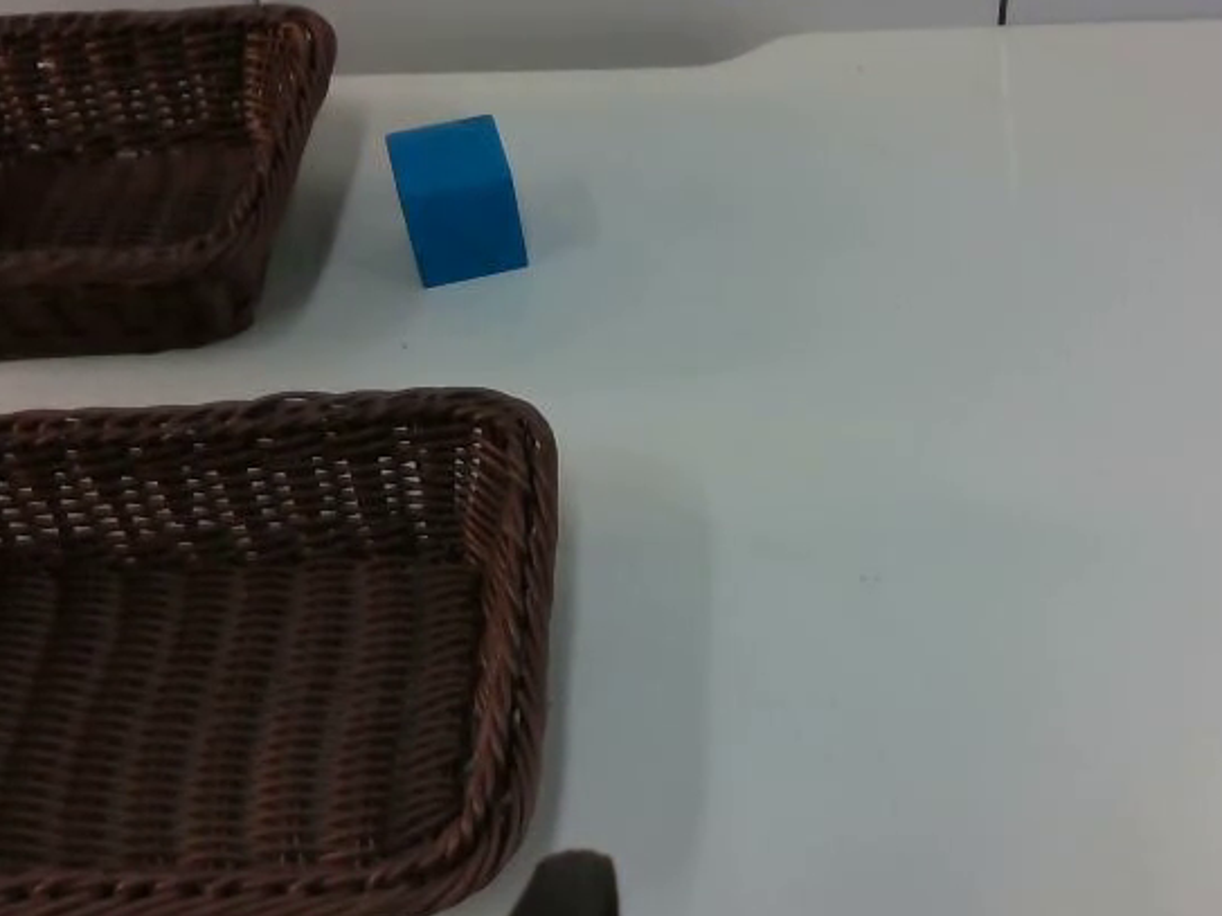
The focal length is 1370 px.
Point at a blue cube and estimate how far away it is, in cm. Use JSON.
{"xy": [451, 167], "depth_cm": 59.0}
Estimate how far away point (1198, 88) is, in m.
0.671
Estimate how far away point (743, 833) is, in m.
0.432
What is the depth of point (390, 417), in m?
0.473
